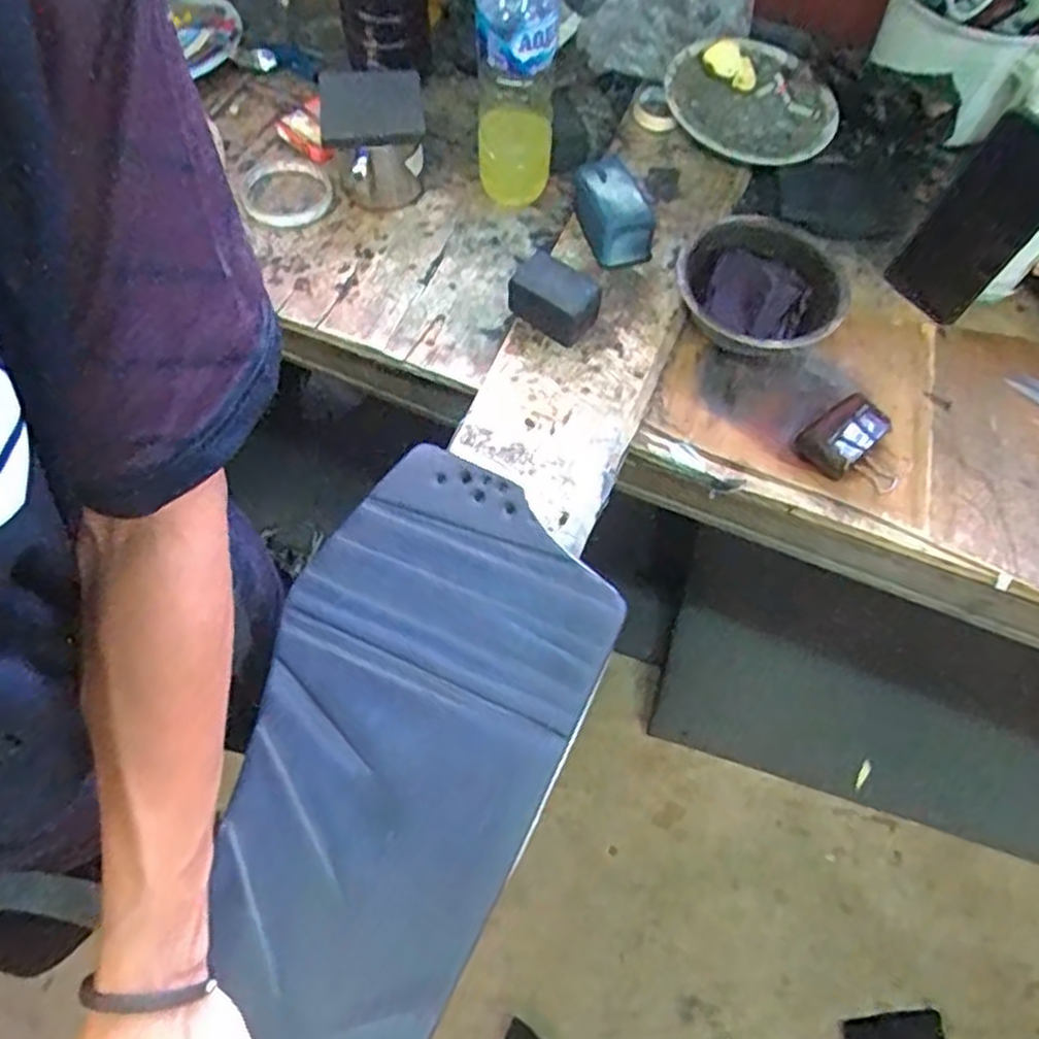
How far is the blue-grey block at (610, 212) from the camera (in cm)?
67.7
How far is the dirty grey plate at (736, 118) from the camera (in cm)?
75.6
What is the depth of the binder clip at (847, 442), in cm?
61.3
